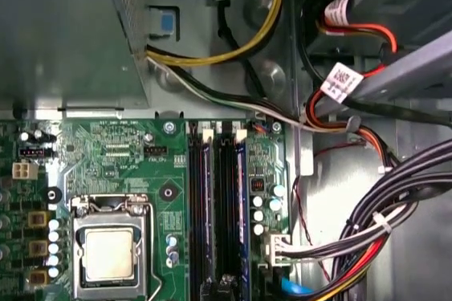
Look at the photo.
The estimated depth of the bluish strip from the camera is 0.198 m.
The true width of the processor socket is 0.033 m.
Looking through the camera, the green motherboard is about 0.214 m away.
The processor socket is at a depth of 0.201 m.
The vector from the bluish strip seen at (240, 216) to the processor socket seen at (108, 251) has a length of 0.086 m.
